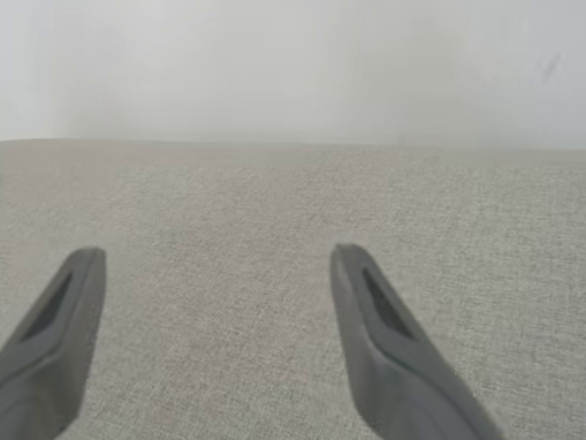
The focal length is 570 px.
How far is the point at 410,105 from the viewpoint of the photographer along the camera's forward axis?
0.532 meters

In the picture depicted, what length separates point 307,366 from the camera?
0.710 ft

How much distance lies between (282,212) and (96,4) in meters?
0.428

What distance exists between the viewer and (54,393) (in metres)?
0.081

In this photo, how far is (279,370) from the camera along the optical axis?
21.6cm

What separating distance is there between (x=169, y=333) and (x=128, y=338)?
20 millimetres

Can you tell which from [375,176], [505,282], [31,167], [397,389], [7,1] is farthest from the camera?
[7,1]

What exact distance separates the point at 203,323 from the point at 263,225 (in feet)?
0.259

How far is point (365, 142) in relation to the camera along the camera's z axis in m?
0.566

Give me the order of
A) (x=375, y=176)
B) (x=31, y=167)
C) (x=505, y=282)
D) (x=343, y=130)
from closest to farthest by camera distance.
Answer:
(x=505, y=282), (x=375, y=176), (x=31, y=167), (x=343, y=130)

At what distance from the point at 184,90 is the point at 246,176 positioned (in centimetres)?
28.8

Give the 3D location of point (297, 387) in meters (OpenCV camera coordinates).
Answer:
(0.002, 0.063, 0.208)

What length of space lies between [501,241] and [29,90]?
656 millimetres

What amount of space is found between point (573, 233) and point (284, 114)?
368 mm

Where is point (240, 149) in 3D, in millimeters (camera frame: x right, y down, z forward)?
(-41, -54, 427)

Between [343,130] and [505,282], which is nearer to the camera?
[505,282]

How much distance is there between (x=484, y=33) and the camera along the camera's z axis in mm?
479

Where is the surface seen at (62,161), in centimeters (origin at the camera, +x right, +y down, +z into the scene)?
(-19.5, -5.0, 46.0)

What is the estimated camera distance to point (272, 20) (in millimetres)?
542

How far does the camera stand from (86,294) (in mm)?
95

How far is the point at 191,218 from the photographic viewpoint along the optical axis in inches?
12.91

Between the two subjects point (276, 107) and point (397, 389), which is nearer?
point (397, 389)

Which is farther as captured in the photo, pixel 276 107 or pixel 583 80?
pixel 276 107
